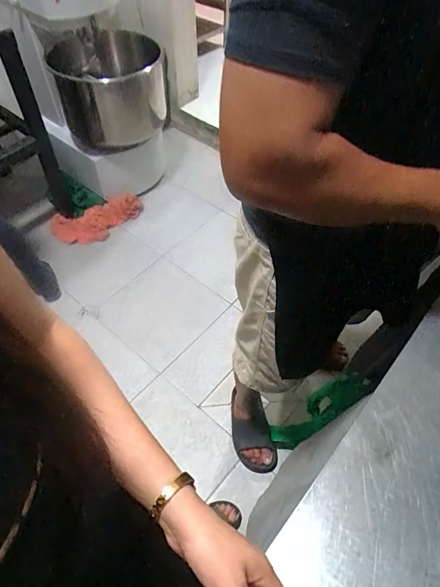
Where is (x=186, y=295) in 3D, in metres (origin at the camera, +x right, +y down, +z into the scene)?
(-0.139, 0.008, 1.629)

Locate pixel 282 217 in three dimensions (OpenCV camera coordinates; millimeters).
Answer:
(111, -135, 702)

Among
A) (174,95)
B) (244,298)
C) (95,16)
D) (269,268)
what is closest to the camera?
(269,268)

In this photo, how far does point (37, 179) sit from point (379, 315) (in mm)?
1522

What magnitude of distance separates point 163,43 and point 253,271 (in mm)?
2293

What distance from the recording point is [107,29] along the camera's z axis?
1643mm

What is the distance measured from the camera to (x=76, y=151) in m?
1.751

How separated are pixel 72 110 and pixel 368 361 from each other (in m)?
1.550

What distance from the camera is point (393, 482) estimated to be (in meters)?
0.439

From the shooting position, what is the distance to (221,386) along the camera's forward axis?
52.89 inches

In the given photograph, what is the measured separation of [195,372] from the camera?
4.576 feet

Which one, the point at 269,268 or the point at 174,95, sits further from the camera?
the point at 174,95

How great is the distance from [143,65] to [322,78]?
5.229ft

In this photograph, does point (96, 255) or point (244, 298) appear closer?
point (244, 298)

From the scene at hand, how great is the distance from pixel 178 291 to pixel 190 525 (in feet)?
4.368

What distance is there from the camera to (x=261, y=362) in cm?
91.7

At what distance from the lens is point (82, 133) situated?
5.614 feet

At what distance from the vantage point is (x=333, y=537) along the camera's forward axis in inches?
16.05

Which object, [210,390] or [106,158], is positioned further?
[106,158]

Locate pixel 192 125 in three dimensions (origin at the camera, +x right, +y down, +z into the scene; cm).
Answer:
(-15.4, -93.9, 221.8)

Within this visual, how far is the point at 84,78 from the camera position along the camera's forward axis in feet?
5.328

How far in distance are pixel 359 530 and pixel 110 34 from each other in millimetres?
1910

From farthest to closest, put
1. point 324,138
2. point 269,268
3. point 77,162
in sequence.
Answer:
point 77,162 > point 269,268 > point 324,138
